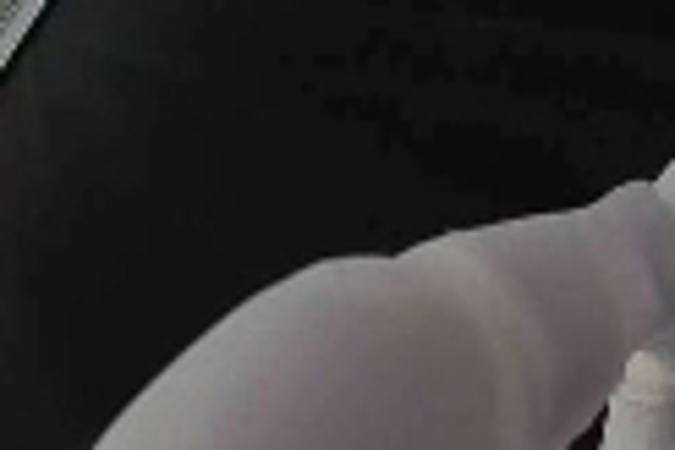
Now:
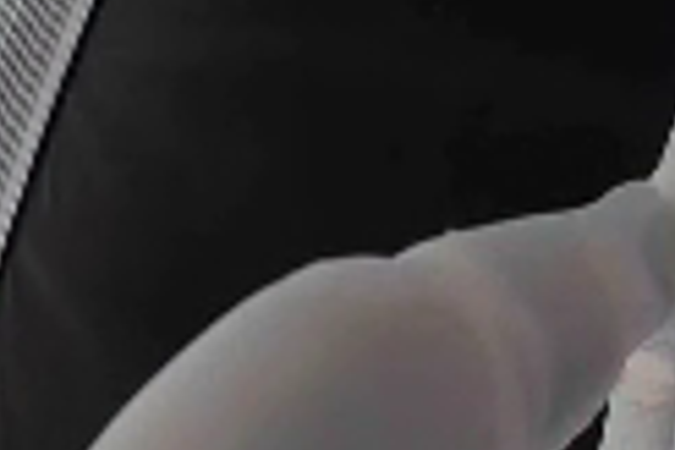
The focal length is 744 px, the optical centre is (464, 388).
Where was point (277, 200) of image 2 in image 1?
[190, 241]
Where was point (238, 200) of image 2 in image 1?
[156, 227]
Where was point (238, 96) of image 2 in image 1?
[176, 128]
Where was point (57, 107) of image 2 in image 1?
[9, 66]
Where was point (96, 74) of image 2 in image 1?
[51, 50]
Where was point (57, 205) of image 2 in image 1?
out of view
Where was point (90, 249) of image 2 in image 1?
[14, 220]
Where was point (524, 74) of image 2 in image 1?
[423, 204]
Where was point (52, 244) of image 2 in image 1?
out of view
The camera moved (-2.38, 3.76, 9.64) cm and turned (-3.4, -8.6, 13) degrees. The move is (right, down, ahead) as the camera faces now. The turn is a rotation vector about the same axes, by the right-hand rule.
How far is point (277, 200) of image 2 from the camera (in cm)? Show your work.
Same point in image 1: (190, 241)
Lens distortion: too large to triangulate
Estimated depth ~ 83.2 cm
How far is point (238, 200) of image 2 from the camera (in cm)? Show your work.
Same point in image 1: (156, 227)
Lens distortion: too large to triangulate
Estimated depth ~ 87.1 cm
